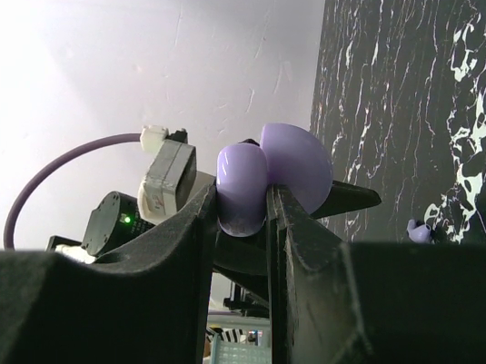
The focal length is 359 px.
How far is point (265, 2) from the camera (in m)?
0.805
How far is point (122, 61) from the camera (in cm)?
81.9
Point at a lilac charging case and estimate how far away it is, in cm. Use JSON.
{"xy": [243, 183], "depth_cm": 13.2}
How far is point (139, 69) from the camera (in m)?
0.823
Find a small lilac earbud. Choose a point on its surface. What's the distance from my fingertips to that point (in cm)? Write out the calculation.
Where the fingertips would meet: pixel (243, 189), depth ≈ 14.9 cm
Small lilac earbud: pixel (417, 232), depth ≈ 27.0 cm
Forward = object depth − fingertip depth = 27.0 − 14.9 = 12.1 cm
Right of the fingertips ≈ 12.5 cm
Down from the fingertips ≈ 4.7 cm
Total distance = √(forward² + right² + down²) = √(12.1² + 12.5² + 4.7²) = 18.0 cm
